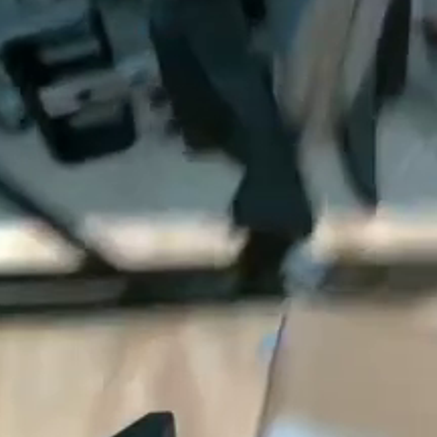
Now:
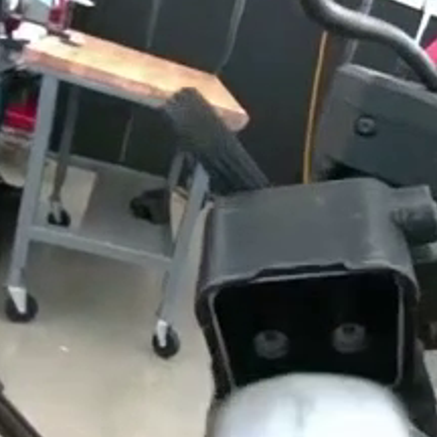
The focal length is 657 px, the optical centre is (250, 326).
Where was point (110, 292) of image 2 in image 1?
hidden
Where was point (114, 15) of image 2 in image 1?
out of view
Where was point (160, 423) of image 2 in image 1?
[179, 207]
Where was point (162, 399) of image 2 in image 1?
[176, 184]
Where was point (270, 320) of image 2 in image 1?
moved
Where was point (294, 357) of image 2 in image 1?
moved
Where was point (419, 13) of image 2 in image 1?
out of view
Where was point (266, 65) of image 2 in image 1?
out of view
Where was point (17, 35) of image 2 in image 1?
out of view
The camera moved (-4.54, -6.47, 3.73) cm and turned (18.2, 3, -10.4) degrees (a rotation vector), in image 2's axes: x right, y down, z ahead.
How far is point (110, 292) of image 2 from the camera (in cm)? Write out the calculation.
In image 1: hidden, so can't triangulate
Depth ≈ 289.7 cm
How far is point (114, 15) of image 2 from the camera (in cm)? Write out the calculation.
In image 1: out of view, so can't triangulate
Depth ≈ 399.8 cm
